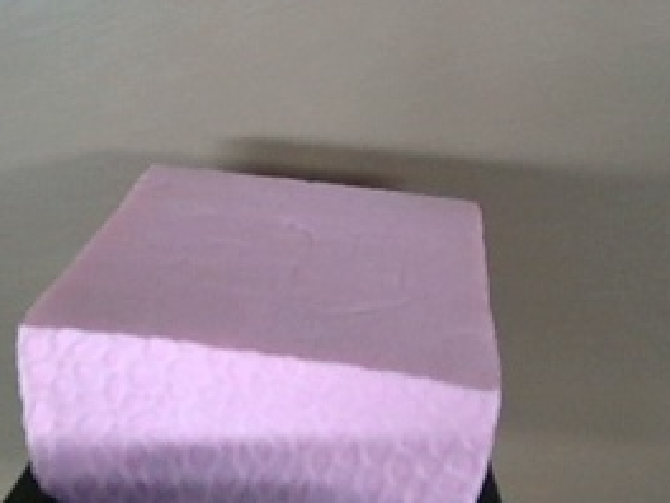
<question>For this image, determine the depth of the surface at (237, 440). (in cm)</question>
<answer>Approximately 12.8 cm.</answer>
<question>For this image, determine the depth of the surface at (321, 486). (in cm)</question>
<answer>Approximately 13.0 cm.</answer>
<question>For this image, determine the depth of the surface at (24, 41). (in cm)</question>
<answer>Approximately 19.9 cm.</answer>
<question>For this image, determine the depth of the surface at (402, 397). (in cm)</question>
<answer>Approximately 12.3 cm.</answer>
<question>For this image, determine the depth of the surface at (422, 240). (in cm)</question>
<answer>Approximately 16.1 cm.</answer>
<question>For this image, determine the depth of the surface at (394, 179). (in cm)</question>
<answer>Approximately 20.6 cm.</answer>
